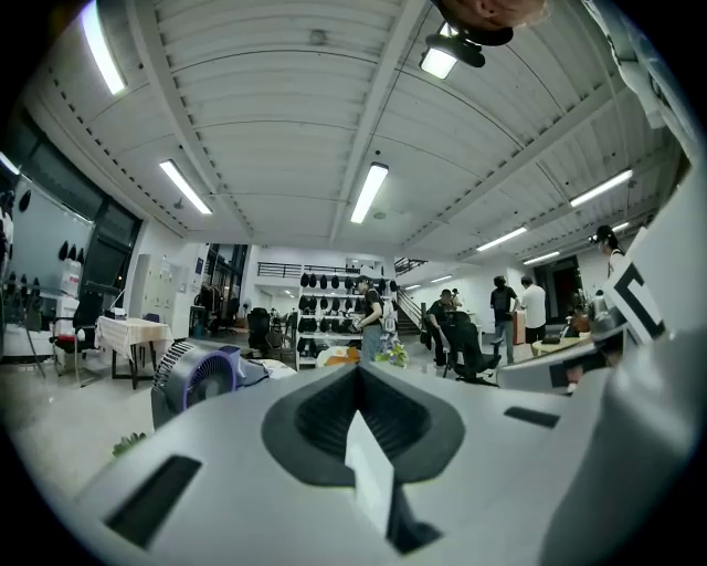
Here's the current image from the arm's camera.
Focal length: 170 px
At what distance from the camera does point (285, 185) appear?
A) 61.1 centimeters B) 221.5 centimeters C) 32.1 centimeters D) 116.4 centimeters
B
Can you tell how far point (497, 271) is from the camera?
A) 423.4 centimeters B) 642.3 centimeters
A
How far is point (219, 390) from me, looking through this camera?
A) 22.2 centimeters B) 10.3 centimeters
A
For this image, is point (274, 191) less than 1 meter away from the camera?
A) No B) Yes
A
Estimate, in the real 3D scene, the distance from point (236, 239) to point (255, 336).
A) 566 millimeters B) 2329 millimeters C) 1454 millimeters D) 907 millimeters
B
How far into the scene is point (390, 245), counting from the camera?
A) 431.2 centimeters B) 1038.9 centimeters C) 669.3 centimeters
A
